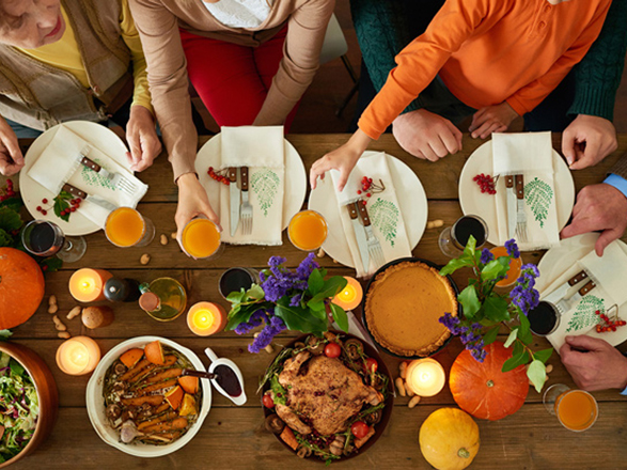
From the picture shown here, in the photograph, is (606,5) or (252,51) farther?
(252,51)

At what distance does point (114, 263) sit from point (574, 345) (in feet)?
4.28

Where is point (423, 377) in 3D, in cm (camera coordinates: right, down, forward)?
(29, 37, 109)

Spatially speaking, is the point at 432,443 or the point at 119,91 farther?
the point at 119,91

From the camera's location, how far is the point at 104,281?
117cm

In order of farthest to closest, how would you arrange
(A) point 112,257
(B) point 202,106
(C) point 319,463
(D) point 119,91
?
(B) point 202,106, (D) point 119,91, (A) point 112,257, (C) point 319,463

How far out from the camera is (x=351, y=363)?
1.01 metres

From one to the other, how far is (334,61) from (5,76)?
1628 millimetres

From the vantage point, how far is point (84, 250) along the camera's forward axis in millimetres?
1221

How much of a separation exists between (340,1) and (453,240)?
186cm

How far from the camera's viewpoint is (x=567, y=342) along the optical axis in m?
1.13

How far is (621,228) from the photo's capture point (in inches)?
45.0

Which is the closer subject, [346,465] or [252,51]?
[346,465]

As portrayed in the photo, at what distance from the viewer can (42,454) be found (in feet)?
3.73

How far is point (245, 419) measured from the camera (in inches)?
44.6

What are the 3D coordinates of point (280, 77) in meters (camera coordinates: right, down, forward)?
(-0.11, -0.54, 1.43)

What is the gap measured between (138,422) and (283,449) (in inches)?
15.5

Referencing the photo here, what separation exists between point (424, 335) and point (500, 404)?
0.25 m

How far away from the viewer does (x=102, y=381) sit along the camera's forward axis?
3.63ft

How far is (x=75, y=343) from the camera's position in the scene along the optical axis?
44.9 inches

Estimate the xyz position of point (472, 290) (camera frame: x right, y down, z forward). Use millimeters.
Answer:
(311, 107, 810)

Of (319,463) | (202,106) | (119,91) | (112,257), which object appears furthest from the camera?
(202,106)

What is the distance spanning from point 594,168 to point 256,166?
3.28ft
